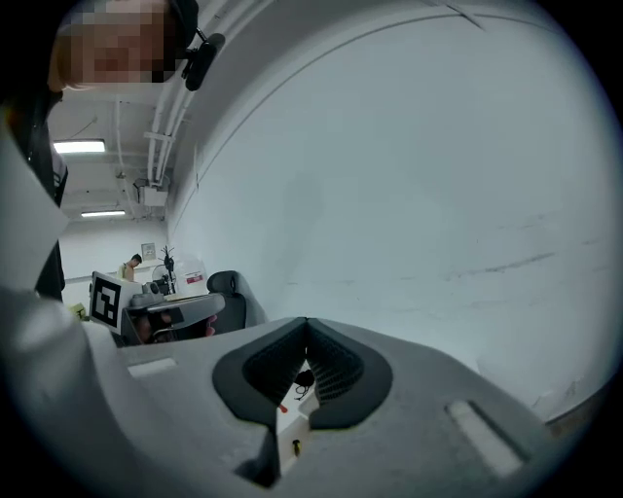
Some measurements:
hey which is further back, the point at x=430, y=258 or the point at x=304, y=177
Tell me briefly.
=> Probably the point at x=304, y=177.
Distance of the point at x=305, y=188 from the lens? Answer in a sentence.
=> The depth is 562 millimeters.
Could you estimate how far the point at x=236, y=152 is from the camera? Tell me briefly.
=> Looks like 828 millimeters.
Compare the point at x=283, y=189 with the point at x=212, y=252: which one is closer to the camera? Answer in a sentence.
=> Pretty sure it's the point at x=283, y=189.
Camera distance of the point at x=295, y=269? Tell me briefly.
=> Roughly 635 millimeters from the viewpoint.
What distance separates the point at x=236, y=152 from the point at x=212, y=252? Tell me briefly.
=> About 855 millimeters, straight-line.
How far apart are the point at x=305, y=188 and the point at x=430, y=258 in real space, point to point? Answer in a sentence.
=> I get 497 millimeters.
how far is it the point at x=283, y=189 to the point at x=295, y=269
Tell me briefly.
=> Around 363 millimeters.
